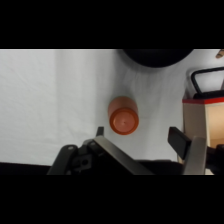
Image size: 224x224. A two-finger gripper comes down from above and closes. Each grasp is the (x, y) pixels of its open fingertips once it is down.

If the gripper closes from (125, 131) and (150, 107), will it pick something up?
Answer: No

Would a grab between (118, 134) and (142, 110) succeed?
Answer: Yes

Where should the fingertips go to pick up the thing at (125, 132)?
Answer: [[104, 117], [140, 111]]

